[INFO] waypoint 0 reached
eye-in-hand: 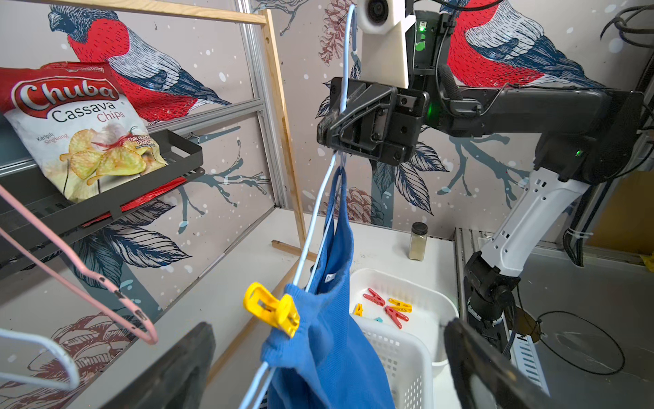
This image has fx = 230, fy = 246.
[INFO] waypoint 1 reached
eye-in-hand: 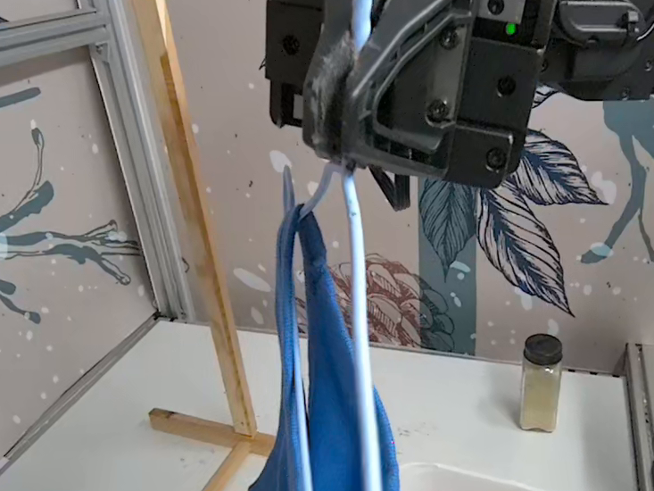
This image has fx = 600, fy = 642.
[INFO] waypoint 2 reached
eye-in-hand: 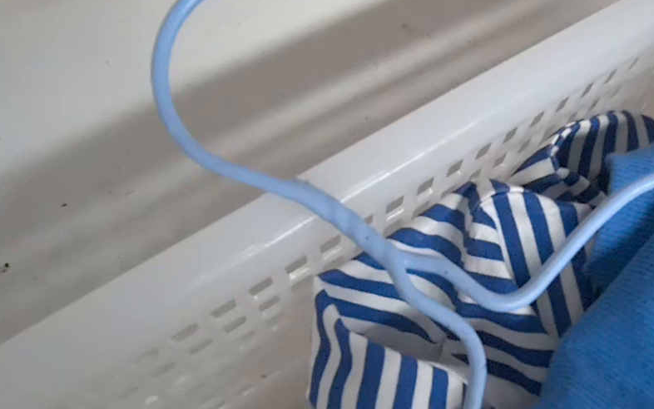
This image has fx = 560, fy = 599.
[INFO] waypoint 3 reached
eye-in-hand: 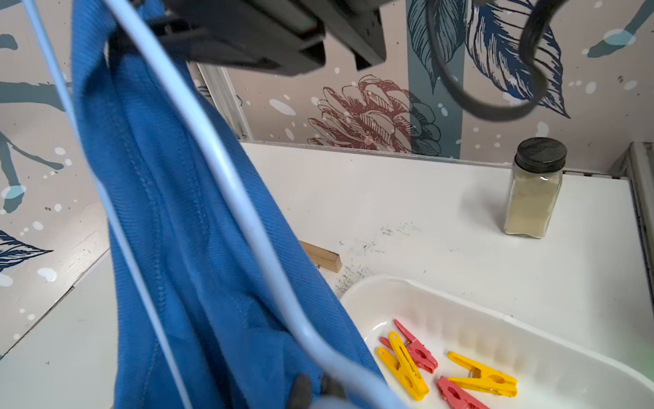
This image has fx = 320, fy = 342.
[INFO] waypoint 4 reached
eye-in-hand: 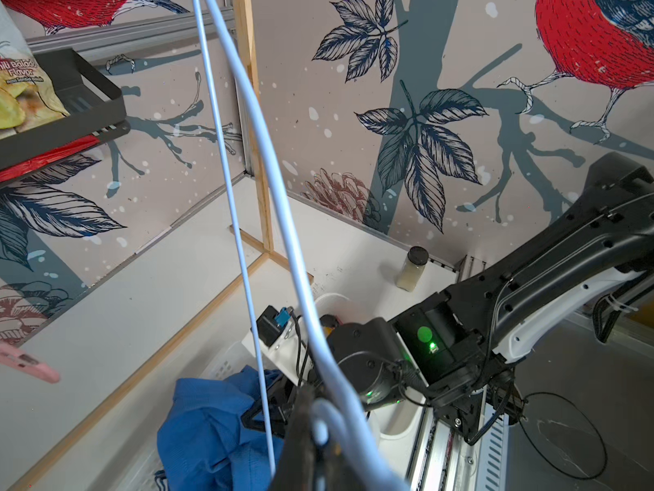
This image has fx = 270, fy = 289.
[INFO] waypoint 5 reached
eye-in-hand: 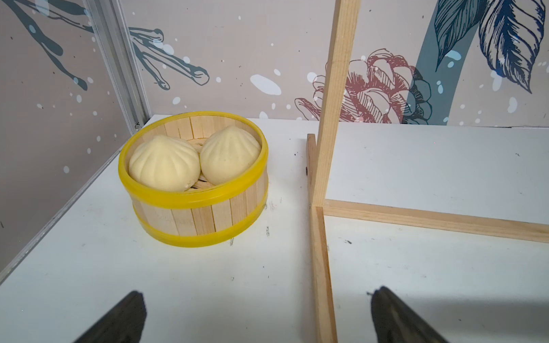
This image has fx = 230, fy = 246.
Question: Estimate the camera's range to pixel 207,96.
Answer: 46.6 centimetres

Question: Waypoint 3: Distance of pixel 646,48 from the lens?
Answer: 39.9 centimetres

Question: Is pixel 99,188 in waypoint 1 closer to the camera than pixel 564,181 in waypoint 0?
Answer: no

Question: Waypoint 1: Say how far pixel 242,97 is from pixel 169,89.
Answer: 33.9 centimetres

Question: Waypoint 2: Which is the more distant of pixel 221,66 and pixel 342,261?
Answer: pixel 221,66

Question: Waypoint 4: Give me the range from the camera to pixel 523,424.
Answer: 51.4 centimetres

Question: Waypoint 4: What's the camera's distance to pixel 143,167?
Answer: 65.7 centimetres

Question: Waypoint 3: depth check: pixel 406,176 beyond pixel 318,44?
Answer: yes

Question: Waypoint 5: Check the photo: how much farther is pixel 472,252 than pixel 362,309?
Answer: 5.0 centimetres

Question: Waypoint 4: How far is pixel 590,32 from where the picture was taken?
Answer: 43.8 centimetres

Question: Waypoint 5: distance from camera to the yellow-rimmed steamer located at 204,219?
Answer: 21.1 centimetres

